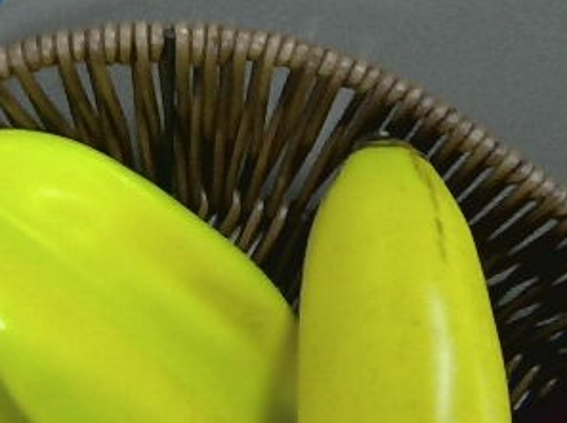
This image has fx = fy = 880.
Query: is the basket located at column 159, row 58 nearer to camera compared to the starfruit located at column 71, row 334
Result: no
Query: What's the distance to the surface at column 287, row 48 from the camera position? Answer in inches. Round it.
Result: 7 in
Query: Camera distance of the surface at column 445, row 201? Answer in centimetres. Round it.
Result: 17 cm
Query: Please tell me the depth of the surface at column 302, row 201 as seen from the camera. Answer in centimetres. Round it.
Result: 21 cm
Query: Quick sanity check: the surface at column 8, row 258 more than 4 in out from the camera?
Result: yes
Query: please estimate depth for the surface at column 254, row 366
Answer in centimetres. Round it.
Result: 17 cm
